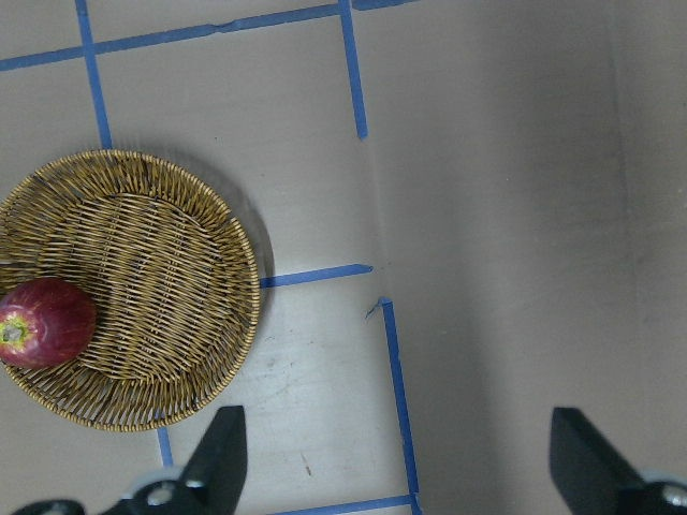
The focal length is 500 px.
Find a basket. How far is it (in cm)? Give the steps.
Position in the image: (122, 224)
Endpoints: (129, 151), (129, 430)
Apparent span = 430 - 151 = 279 px
True span ~ 25.2 cm
Depth = focal length * true span / apparent span = 500 * 25.2 / 279 = 45.2 cm
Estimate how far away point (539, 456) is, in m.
0.486
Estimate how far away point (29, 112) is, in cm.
45.8
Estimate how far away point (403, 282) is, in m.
0.471
